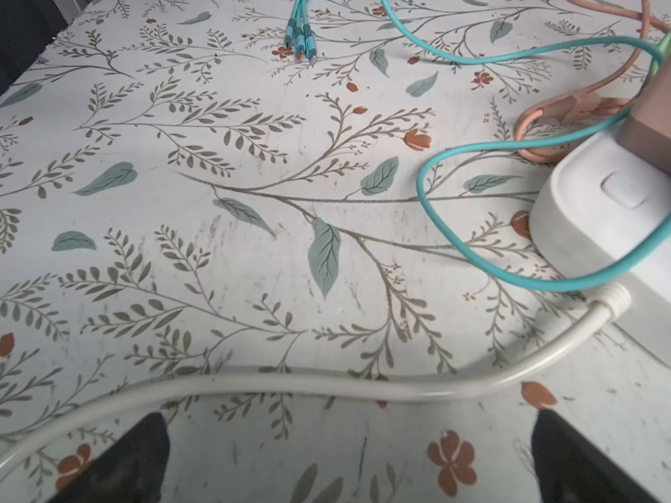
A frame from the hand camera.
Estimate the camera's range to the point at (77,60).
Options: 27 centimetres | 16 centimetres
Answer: 27 centimetres
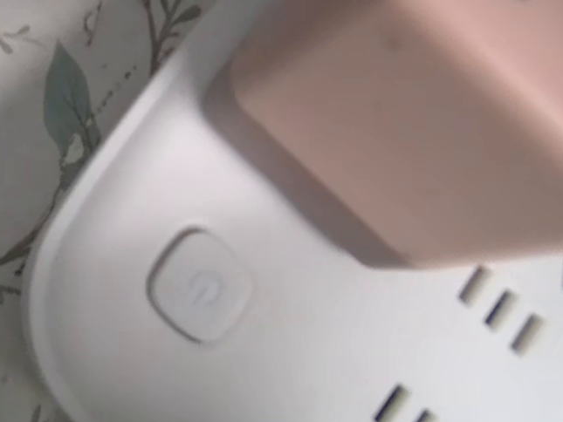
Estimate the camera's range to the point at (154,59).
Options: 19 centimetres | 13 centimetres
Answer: 13 centimetres
